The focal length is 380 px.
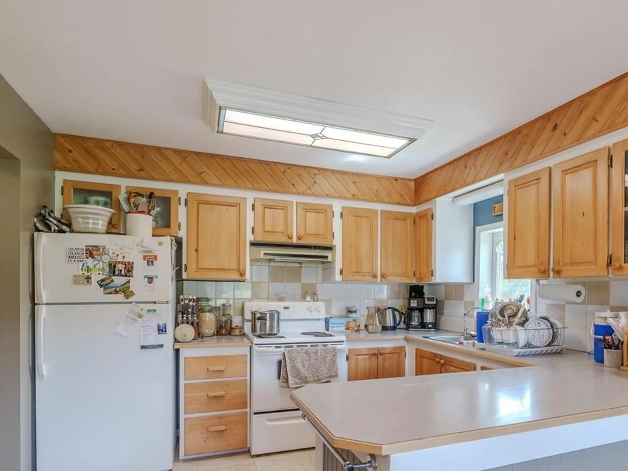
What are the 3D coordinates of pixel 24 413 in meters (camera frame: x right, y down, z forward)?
(-1.75, 1.10, 2.28)

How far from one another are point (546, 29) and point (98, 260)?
276 centimetres

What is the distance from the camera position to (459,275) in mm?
3653

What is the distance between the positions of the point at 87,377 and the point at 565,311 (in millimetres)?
3314

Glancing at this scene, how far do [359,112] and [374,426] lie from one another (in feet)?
6.33

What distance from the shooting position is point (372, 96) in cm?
241

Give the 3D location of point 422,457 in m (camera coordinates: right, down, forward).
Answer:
(0.30, 0.61, 0.93)

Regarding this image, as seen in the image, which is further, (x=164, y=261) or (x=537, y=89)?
(x=164, y=261)

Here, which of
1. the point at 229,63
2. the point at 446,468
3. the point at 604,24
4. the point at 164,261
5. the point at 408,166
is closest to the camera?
the point at 446,468

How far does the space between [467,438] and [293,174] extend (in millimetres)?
2966

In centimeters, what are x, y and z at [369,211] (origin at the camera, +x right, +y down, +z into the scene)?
(57, -19, 386)

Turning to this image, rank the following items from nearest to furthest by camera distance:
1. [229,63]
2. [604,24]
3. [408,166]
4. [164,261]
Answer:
[604,24]
[229,63]
[164,261]
[408,166]

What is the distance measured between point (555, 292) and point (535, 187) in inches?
31.5

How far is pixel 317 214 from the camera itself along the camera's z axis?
368 cm

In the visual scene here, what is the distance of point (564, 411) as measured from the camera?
1.13 m

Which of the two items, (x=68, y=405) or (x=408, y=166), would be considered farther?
(x=408, y=166)

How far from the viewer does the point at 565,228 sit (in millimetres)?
2281

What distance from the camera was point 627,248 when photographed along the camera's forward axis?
75.6 inches

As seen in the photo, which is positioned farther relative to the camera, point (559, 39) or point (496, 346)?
point (496, 346)

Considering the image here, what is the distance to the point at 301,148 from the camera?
3246 millimetres

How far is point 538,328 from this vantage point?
241cm

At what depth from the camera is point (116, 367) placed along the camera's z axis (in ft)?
8.31

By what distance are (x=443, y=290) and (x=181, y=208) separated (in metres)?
2.73
